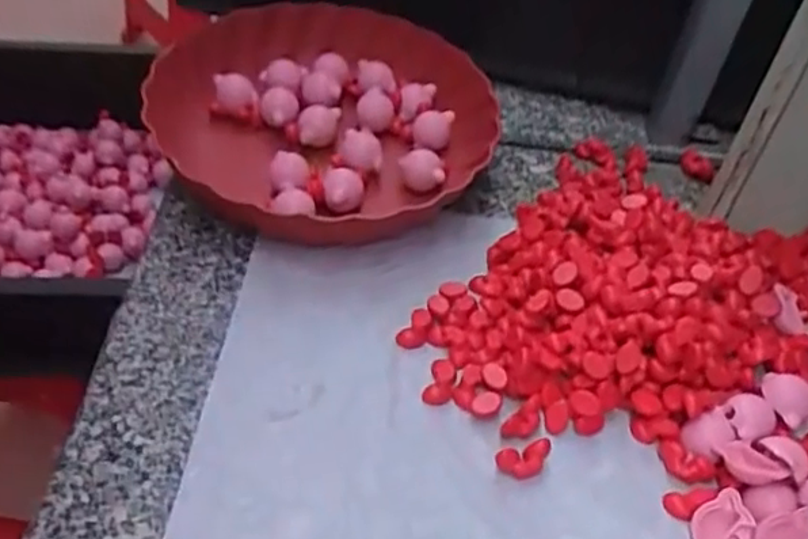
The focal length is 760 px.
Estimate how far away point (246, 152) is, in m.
0.52
